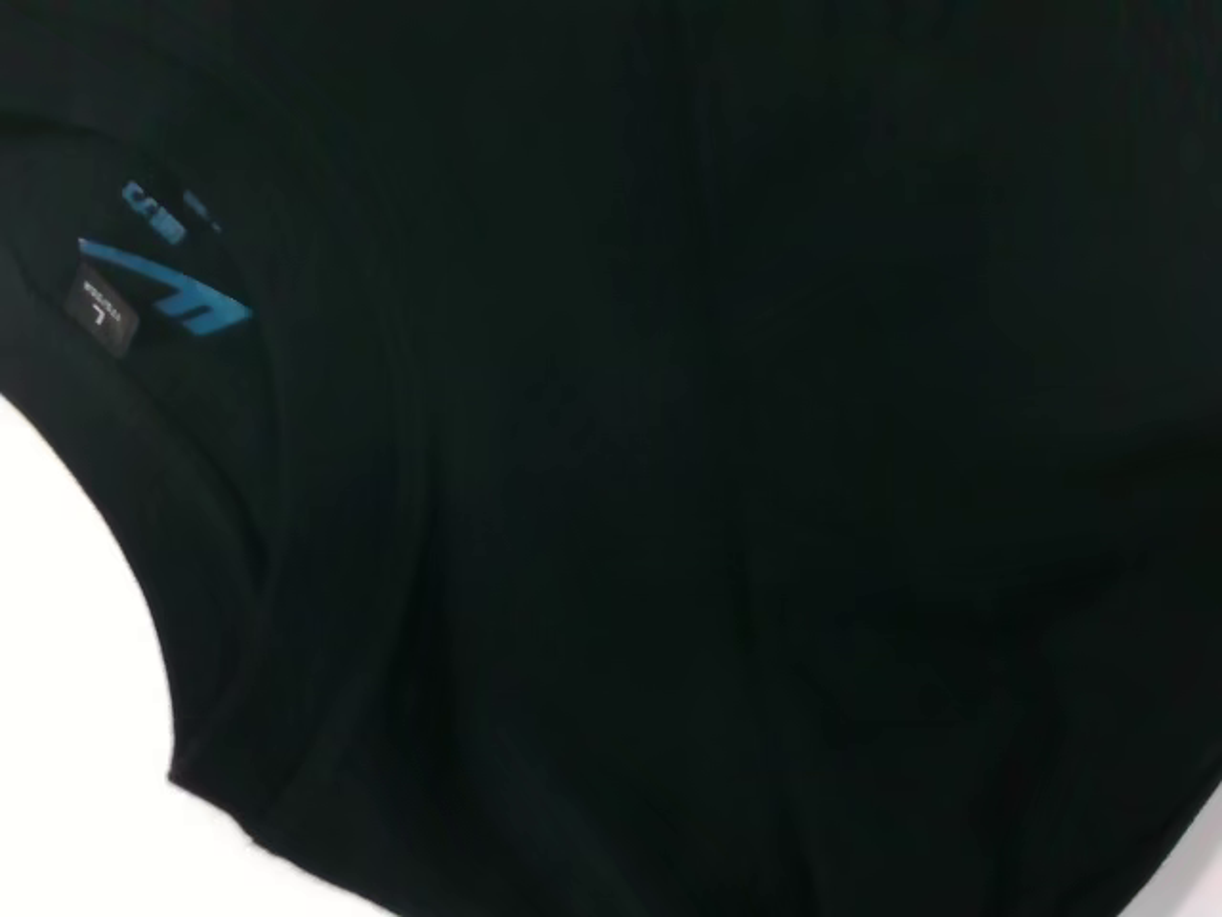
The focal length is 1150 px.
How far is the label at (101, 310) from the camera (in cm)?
26.6
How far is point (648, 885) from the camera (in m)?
0.22
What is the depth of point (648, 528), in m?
0.23
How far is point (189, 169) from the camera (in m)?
0.25
